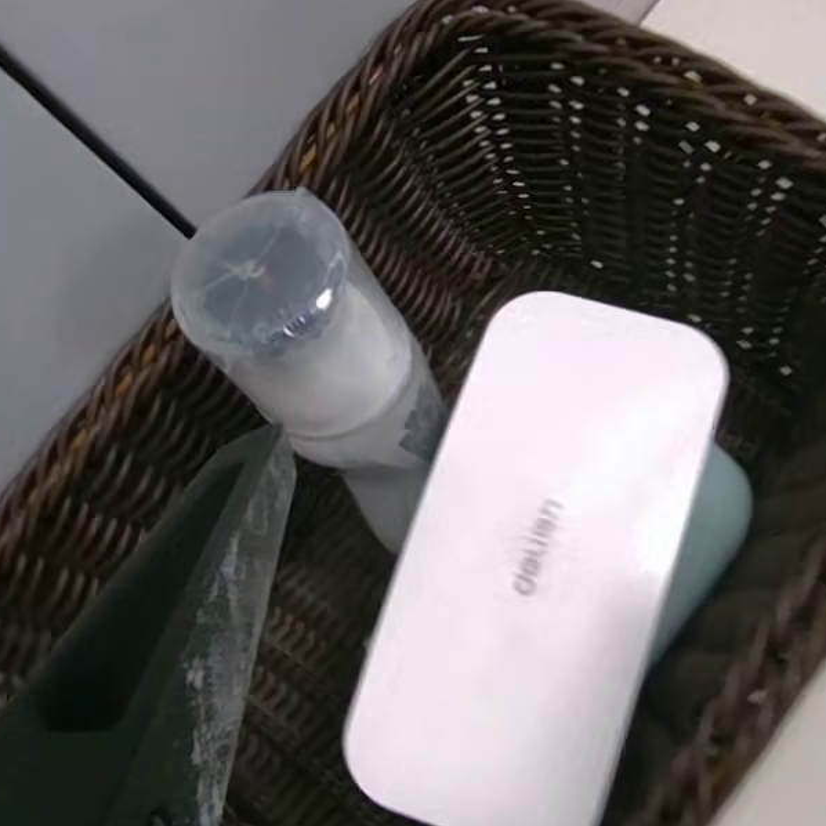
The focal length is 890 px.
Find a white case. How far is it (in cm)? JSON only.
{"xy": [533, 569], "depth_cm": 21.0}
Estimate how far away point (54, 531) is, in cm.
25.3
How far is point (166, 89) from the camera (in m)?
0.225
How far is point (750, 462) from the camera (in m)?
0.305
